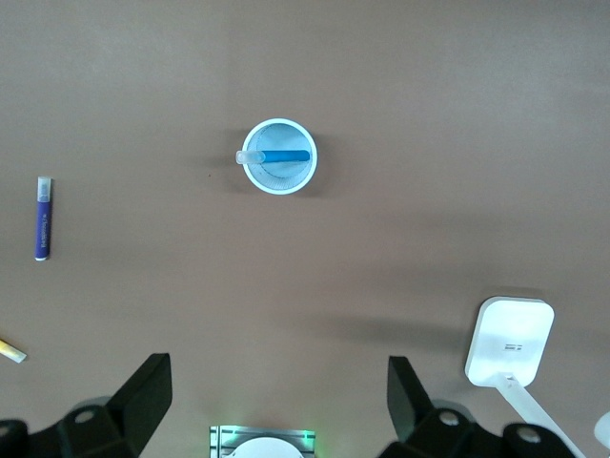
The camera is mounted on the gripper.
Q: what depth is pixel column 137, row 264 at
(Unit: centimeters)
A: 58.1 centimeters
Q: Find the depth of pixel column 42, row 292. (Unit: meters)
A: 0.592 meters
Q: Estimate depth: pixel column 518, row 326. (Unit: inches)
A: 23.9 inches
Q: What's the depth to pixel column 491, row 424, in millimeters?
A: 681 millimeters
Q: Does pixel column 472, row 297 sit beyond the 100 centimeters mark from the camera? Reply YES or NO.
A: NO
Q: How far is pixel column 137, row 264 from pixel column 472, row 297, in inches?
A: 21.4 inches
